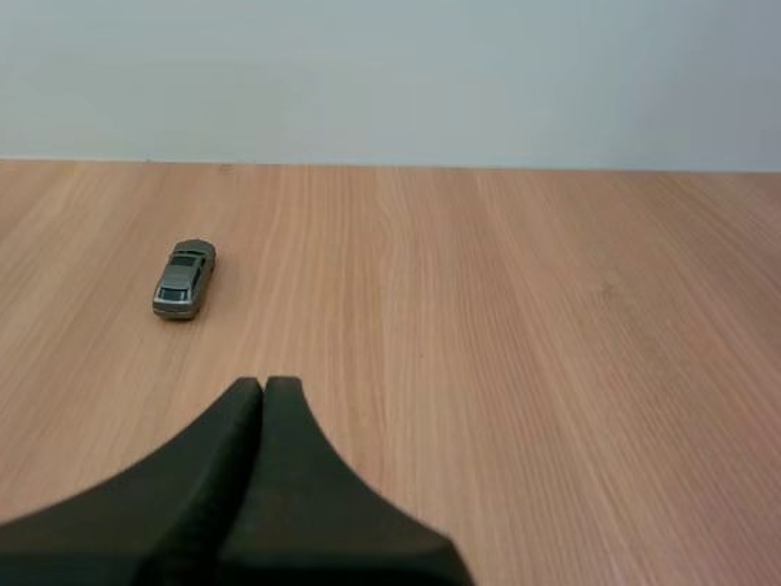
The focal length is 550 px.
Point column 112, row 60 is 9.1cm above the table.
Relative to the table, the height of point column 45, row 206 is 0.0cm.
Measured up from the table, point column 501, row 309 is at 0.0cm.
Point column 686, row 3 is 13.8cm above the table.
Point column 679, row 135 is 3.4cm above the table.
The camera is 21.9cm above the table.
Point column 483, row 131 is 3.4cm above the table.
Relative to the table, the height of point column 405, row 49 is 10.2cm.
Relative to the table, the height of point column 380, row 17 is 12.5cm.
